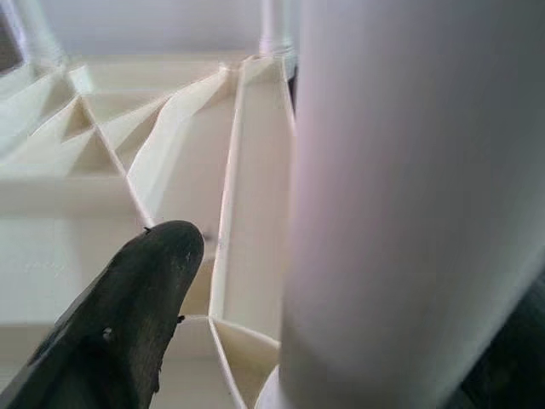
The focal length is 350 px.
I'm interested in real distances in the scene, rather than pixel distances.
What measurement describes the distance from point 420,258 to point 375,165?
0.01 meters

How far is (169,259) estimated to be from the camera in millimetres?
77

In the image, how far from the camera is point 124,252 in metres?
0.08

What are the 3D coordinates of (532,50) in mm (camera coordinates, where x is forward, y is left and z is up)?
(33, -25, 14)

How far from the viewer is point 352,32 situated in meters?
0.04

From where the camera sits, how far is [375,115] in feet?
0.13

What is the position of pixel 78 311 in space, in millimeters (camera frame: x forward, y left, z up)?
(61, 34, -20)

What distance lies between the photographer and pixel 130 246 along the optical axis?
0.08m

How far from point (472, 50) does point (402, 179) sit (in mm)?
15

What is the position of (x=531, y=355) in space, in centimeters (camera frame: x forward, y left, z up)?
(4.8, -3.6, -2.2)

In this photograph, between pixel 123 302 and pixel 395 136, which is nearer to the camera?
pixel 395 136

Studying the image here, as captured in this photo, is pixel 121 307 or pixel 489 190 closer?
pixel 489 190

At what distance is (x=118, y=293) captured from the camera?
63mm

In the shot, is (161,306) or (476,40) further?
(161,306)

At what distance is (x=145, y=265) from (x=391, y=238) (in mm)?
49

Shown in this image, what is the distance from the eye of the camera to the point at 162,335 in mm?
69

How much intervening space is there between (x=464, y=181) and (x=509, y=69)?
0.01 m

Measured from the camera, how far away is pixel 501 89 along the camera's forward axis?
3.5 cm

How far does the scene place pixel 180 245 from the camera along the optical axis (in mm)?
84

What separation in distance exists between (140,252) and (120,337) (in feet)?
0.07
